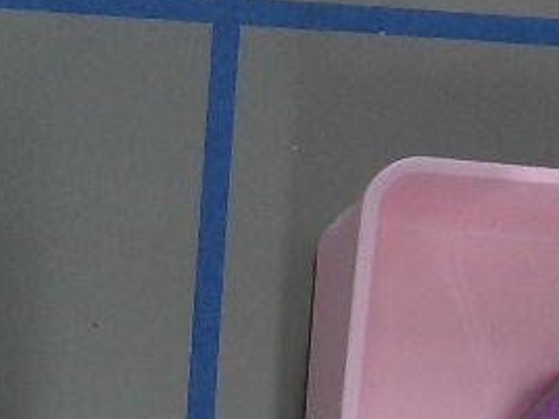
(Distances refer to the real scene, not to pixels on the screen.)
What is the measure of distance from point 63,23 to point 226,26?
59 mm

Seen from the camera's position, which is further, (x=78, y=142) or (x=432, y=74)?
(x=432, y=74)

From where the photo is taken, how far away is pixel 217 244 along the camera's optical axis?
0.35 metres

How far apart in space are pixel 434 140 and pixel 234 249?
0.272 feet

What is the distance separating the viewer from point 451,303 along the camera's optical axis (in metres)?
0.36

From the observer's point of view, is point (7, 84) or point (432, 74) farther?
point (432, 74)

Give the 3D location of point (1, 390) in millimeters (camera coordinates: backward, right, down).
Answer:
(-332, -98, 65)

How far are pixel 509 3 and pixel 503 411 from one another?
14.8 centimetres

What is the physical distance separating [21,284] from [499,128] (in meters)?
0.18

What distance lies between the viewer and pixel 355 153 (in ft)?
1.17

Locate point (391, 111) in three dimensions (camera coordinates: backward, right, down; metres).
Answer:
(-0.360, 0.040, -0.035)

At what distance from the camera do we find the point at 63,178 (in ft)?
1.11

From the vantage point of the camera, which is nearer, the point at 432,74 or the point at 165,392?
the point at 165,392

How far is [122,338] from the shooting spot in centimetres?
33.9

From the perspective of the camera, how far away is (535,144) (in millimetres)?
368

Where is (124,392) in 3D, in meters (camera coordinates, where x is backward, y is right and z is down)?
(-0.339, -0.055, 0.066)

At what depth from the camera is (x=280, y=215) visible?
35.1cm

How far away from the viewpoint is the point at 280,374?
348mm

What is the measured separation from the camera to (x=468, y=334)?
1.170ft

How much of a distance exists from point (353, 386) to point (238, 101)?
5.37 inches

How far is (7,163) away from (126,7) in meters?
0.07
